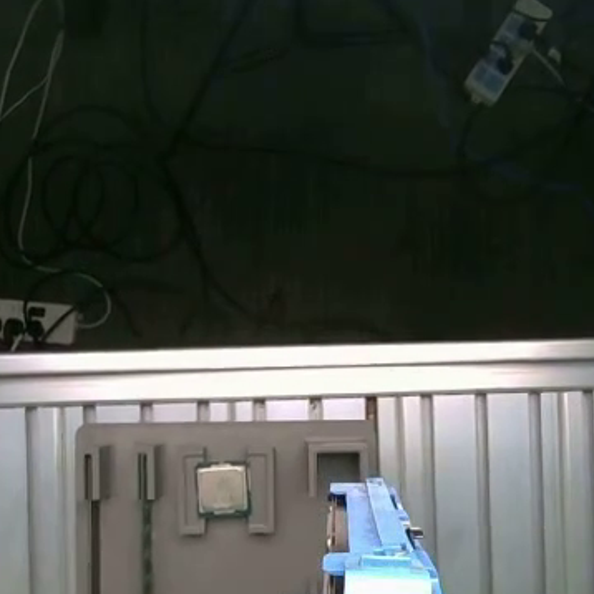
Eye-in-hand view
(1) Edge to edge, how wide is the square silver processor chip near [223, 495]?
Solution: Roughly 3.5 cm.
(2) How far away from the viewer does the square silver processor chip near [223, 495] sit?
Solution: Its depth is about 44.3 cm.
